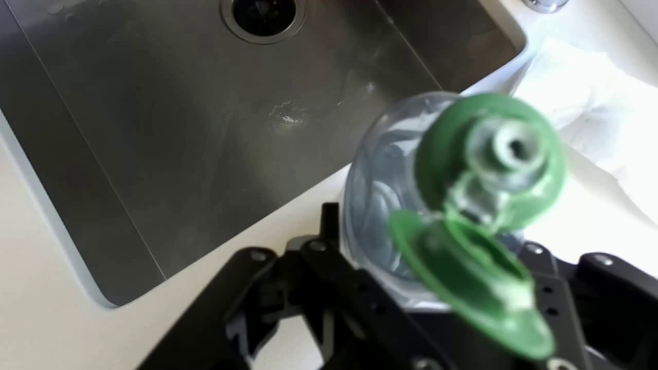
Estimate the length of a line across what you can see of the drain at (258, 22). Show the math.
Physical size ≈ 10.7 cm
Edge pixels: (224, 22), (303, 22)
Size in the image = 303 - 224 = 79 px
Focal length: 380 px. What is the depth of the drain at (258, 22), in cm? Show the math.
Depth = focal length * physical size / size in the image = 380 * 10.7 / 79 = 51.5 cm
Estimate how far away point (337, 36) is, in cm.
52.1
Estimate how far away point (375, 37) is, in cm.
52.3
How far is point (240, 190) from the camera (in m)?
0.47
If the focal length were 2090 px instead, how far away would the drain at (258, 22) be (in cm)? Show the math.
Depth = focal length * physical size / size in the image = 2090 * 10.7 / 79 = 283.1 cm
